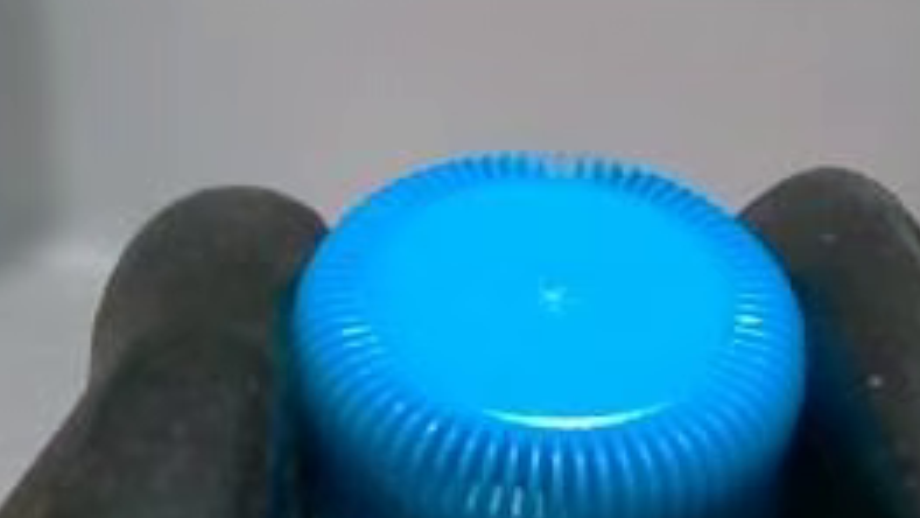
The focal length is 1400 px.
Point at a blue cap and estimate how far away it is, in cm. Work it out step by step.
Pixel: (547, 348)
Edge pixels: (309, 411), (795, 411)
Apparent size = 795 - 309 = 486 px
True size ≈ 2.6 cm
Distance from the camera = focal length · true size / apparent size = 1400 · 2.6 / 486 = 7.5 cm
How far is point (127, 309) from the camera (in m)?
0.078
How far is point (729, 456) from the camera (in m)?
0.072
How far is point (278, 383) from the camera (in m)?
0.073
